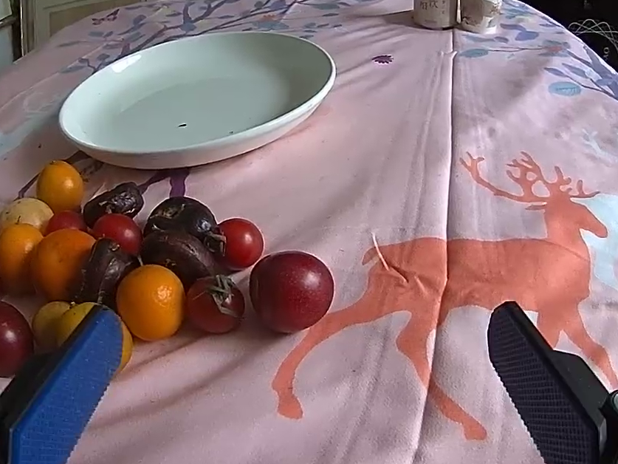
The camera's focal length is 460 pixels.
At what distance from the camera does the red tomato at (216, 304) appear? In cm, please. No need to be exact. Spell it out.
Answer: Twenty centimetres.
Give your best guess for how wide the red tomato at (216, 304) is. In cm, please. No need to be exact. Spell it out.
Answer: Three centimetres.
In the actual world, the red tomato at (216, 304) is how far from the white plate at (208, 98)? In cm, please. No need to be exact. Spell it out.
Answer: Twenty-seven centimetres.
